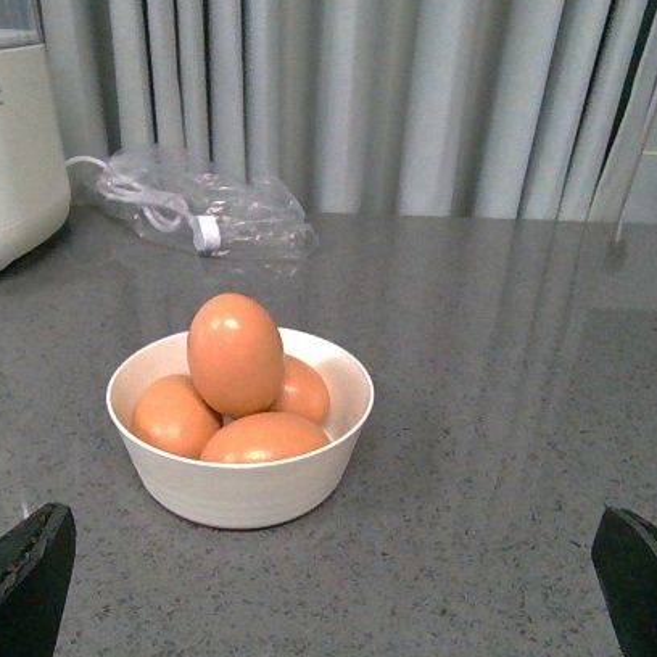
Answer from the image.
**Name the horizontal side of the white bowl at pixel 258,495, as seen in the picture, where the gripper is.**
Right.

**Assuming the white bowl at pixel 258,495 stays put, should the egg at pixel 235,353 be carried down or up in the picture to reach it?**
Down.

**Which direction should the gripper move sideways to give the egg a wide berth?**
Right.

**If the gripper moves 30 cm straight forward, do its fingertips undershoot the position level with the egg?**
No.

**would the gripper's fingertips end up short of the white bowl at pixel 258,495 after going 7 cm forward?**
Yes.

